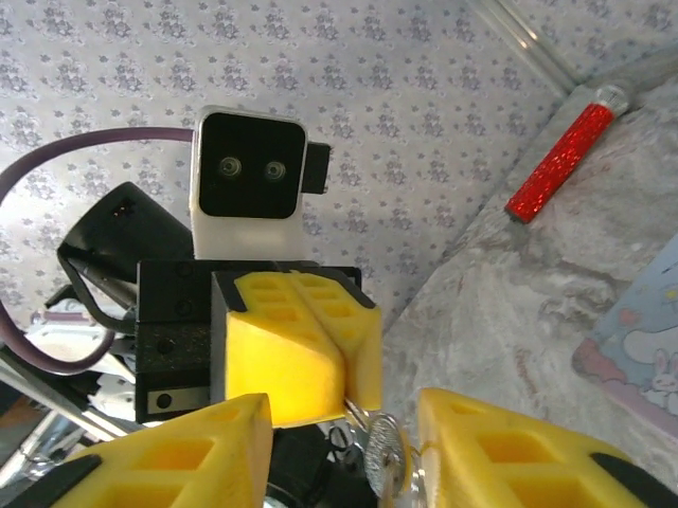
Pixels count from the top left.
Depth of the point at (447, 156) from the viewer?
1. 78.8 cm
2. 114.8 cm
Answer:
1
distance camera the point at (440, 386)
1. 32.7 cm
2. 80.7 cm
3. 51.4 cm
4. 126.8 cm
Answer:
3
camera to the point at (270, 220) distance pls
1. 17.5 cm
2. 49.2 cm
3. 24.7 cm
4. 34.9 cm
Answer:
1
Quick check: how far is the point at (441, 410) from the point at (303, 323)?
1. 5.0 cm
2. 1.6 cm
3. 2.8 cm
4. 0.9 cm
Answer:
1
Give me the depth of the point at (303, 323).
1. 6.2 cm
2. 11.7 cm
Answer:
2
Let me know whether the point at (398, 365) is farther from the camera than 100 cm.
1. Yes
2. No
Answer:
2
